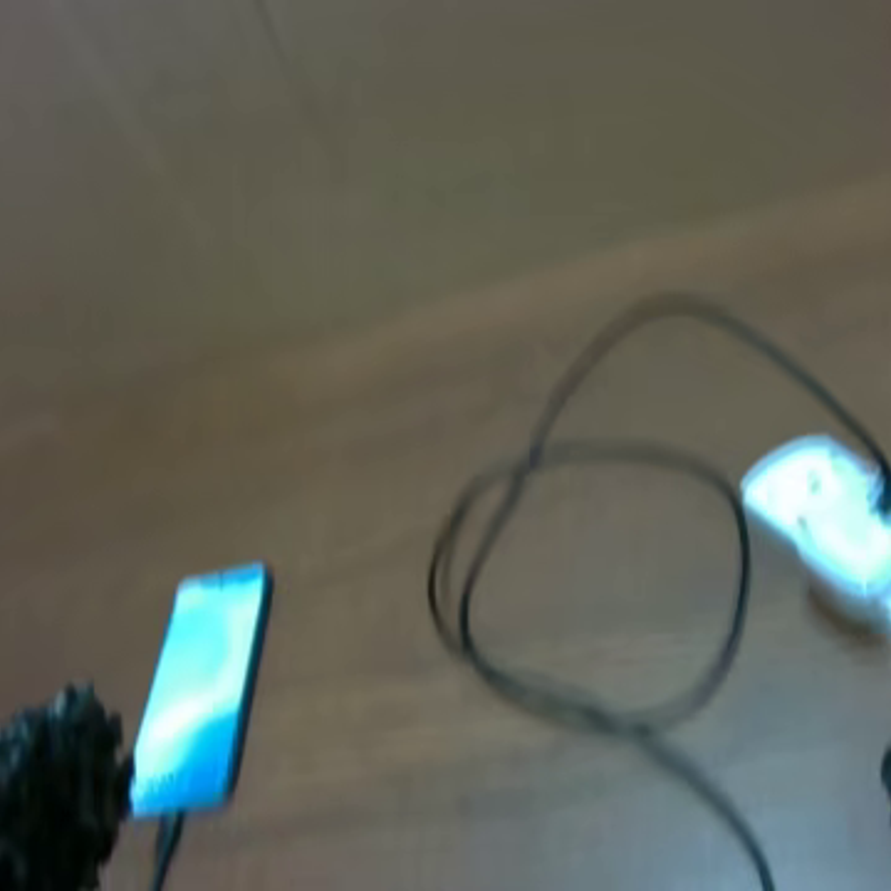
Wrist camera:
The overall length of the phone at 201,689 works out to 162 mm.
